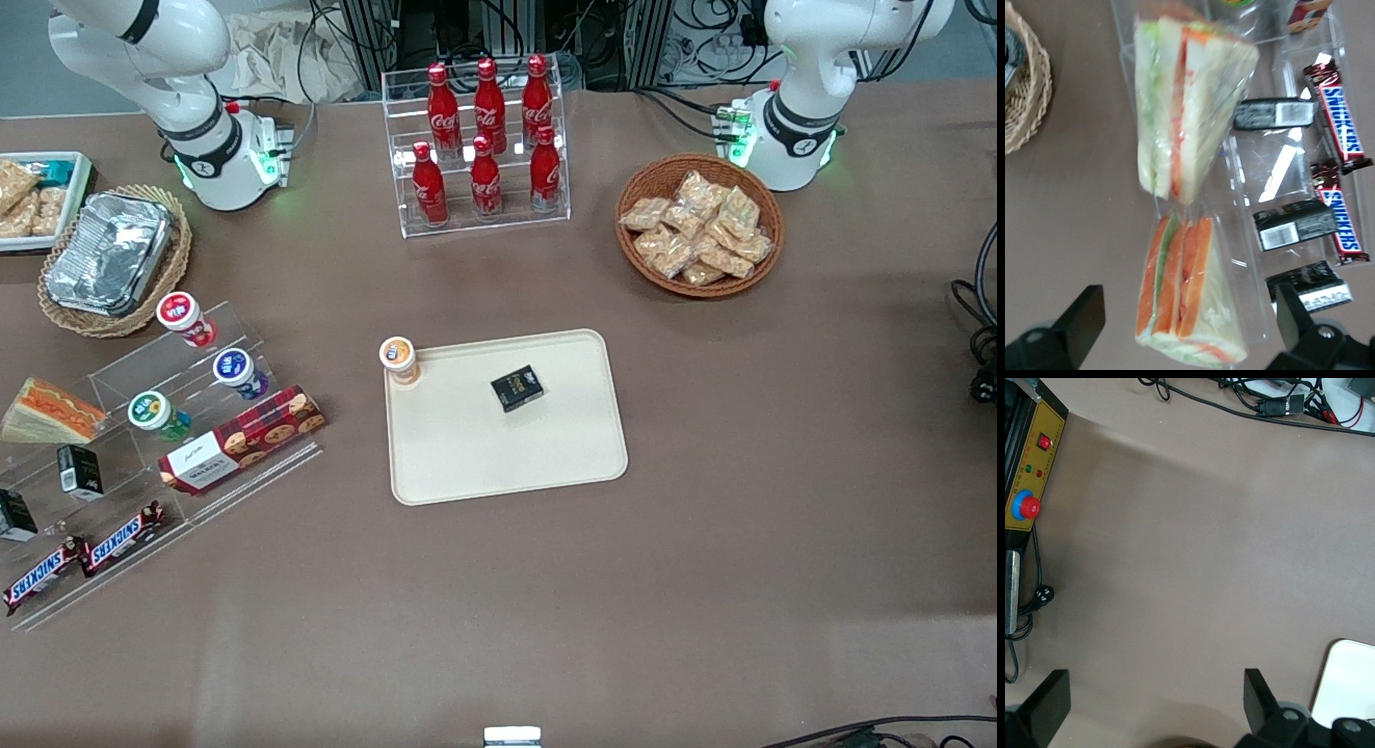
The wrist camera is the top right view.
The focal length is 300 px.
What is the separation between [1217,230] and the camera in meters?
0.412

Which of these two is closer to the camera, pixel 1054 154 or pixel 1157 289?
pixel 1157 289

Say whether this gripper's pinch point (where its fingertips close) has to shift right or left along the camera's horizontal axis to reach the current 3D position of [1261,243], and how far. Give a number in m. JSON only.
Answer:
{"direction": "right", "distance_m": 0.065}

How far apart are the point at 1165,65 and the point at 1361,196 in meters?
0.348

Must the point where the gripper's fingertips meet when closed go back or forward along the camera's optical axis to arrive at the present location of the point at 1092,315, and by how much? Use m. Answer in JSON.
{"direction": "back", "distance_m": 0.026}

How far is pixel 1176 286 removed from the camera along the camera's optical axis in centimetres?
19.6

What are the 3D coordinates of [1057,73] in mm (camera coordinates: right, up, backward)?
(-180, 151, -415)

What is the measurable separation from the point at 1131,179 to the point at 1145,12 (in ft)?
0.933

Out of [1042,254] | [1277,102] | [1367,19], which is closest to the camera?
[1277,102]

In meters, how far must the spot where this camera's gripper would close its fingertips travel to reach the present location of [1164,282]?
0.052

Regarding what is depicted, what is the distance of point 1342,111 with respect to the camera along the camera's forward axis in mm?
334

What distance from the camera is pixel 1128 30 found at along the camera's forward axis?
395 millimetres

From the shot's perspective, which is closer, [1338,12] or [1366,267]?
[1338,12]

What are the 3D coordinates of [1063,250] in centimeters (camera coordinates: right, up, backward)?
(-18.5, -9.5, -44.7)

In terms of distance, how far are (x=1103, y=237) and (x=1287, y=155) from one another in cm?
28.2

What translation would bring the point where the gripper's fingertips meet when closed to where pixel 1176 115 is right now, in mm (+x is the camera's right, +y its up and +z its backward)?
(-10, 96, -27)

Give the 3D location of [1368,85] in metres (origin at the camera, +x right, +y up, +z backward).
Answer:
(0.235, 0.132, -0.372)

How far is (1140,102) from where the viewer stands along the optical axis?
0.189 m

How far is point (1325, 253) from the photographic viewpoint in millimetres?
392

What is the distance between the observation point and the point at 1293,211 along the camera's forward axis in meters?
0.276

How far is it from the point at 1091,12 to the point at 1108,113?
0.133 metres

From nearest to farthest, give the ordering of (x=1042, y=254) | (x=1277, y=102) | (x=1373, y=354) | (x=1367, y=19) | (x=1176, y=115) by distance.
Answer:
(x=1373, y=354) → (x=1176, y=115) → (x=1277, y=102) → (x=1367, y=19) → (x=1042, y=254)

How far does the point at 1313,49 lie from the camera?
371 millimetres

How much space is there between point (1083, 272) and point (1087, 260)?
20 millimetres

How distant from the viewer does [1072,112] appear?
419 mm

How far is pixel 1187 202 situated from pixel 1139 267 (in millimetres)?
221

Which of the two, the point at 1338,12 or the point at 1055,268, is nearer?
the point at 1338,12
